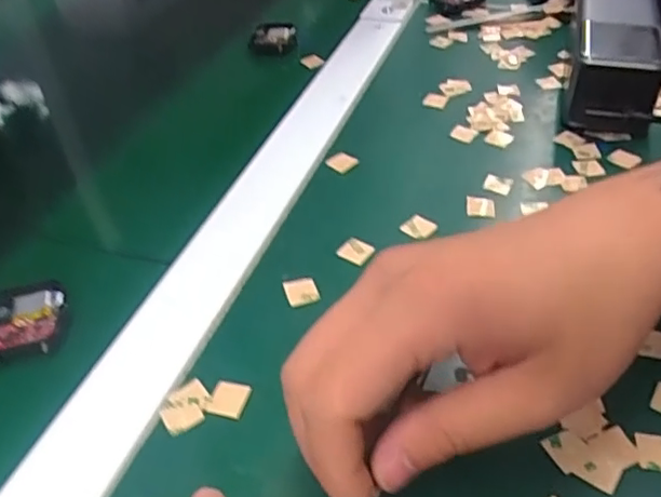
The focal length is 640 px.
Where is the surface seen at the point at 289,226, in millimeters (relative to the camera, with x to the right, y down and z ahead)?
(-23, -12, 360)

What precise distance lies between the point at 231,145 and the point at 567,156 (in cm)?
53.3

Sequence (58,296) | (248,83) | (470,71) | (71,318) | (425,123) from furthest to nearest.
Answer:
(71,318) → (248,83) → (470,71) → (425,123) → (58,296)

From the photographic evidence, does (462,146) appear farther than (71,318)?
No

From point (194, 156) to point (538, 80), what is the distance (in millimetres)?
517

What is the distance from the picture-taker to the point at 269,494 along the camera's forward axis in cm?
24.3

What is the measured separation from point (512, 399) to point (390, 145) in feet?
0.825

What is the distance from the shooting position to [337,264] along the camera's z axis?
0.340 meters

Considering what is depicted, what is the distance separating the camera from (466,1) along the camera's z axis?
1.935 feet

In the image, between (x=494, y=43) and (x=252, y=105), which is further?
(x=252, y=105)

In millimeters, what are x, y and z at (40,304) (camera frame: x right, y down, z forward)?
(-146, 28, 325)

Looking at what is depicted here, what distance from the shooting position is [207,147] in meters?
0.857

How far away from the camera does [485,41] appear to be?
53.6 cm

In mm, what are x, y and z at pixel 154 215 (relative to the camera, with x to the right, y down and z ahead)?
(-259, -49, 952)

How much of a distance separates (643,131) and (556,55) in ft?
0.405

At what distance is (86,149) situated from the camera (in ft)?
2.940

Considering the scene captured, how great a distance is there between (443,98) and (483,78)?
0.041m

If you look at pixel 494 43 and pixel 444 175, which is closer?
pixel 444 175

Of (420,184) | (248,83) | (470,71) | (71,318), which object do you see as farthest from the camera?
(71,318)

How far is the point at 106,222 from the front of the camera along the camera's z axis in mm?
979

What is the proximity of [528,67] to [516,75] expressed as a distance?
0.014 metres

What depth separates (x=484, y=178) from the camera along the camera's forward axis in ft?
1.269

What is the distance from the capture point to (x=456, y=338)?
0.185 meters
